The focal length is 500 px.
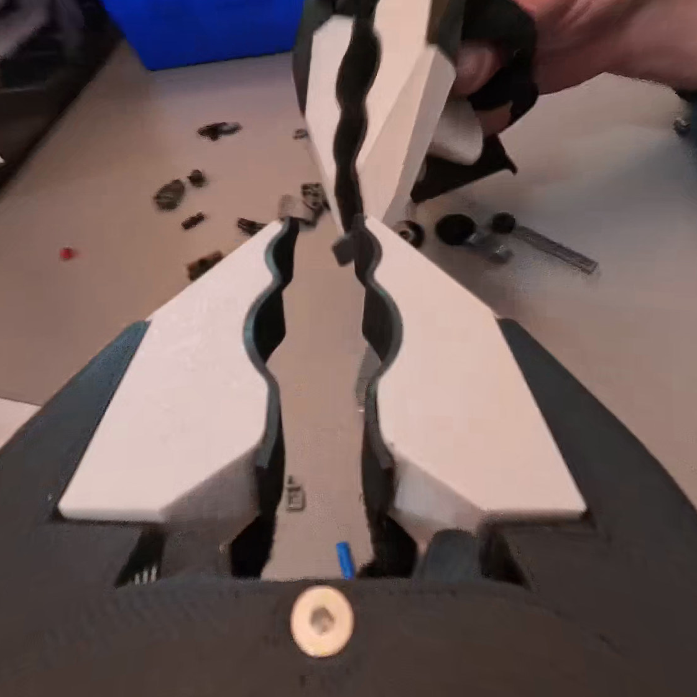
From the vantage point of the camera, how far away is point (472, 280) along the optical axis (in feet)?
0.933

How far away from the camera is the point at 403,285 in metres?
0.103

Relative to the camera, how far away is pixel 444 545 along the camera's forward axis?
0.208ft

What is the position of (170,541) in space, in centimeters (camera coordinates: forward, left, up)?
(6.4, 2.2, -2.2)

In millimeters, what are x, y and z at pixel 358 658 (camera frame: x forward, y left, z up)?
(52, -1, -28)

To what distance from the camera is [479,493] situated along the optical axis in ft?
0.227

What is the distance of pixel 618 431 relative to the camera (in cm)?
7.8

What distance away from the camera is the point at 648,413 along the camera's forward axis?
241 millimetres

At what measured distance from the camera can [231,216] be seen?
33.4 cm

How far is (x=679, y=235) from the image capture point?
0.914 feet

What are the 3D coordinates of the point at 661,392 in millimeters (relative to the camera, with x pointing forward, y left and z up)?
(244, -144, -17)

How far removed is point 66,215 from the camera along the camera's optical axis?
0.360m
